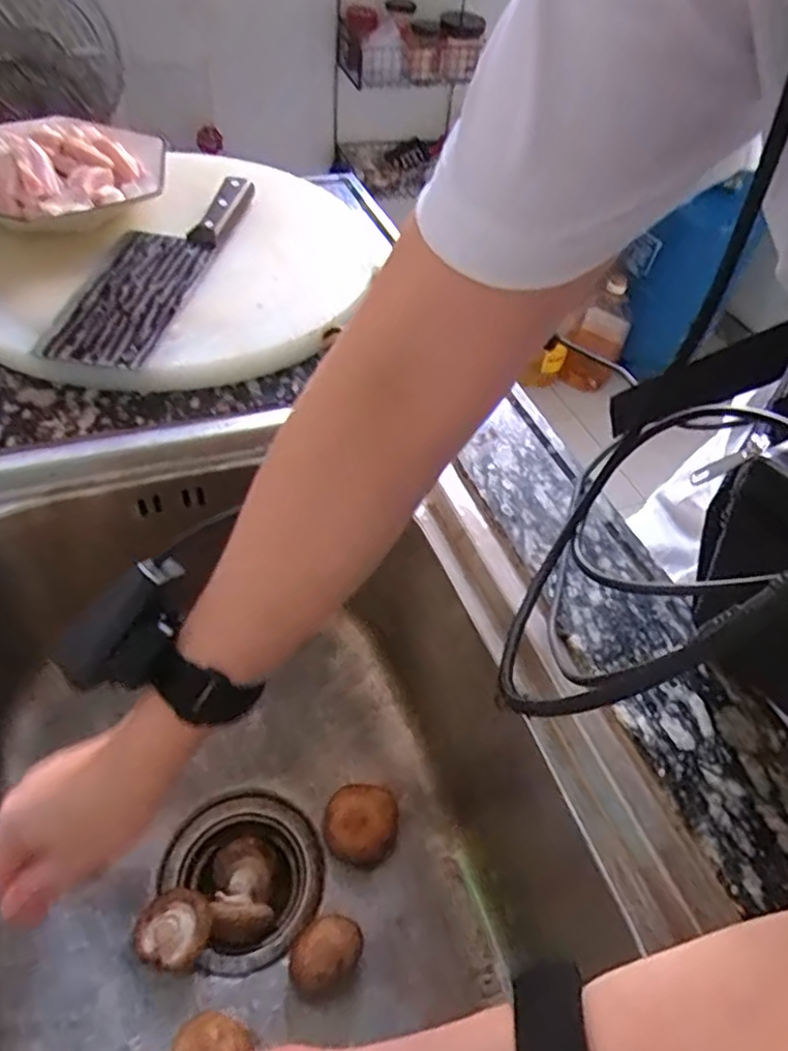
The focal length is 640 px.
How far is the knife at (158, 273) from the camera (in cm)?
53.6
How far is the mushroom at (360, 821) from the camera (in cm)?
46.0
